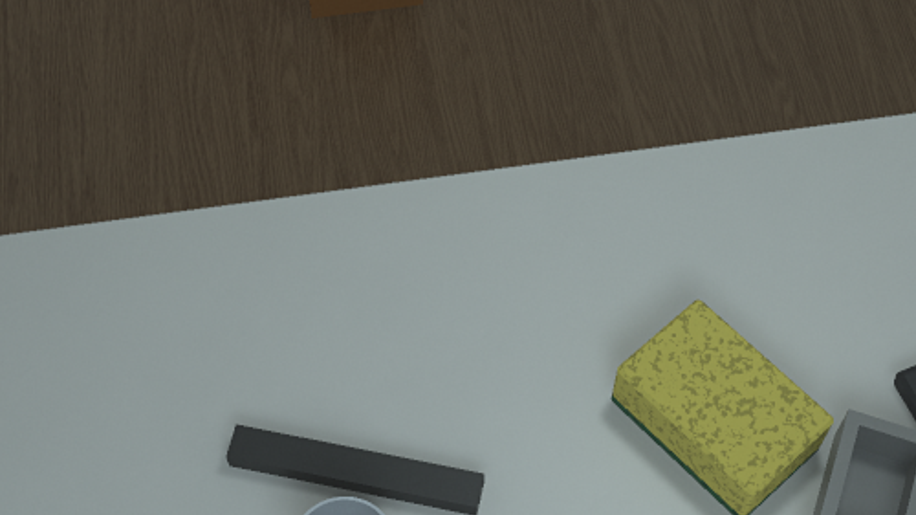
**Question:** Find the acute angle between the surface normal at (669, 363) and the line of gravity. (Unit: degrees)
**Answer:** 0

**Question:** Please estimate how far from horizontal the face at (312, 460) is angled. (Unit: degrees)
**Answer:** 0

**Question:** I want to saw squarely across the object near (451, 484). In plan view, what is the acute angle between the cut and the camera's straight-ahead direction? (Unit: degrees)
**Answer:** 12

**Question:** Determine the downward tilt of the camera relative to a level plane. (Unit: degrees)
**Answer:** 59

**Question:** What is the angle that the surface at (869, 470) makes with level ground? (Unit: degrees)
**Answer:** 0

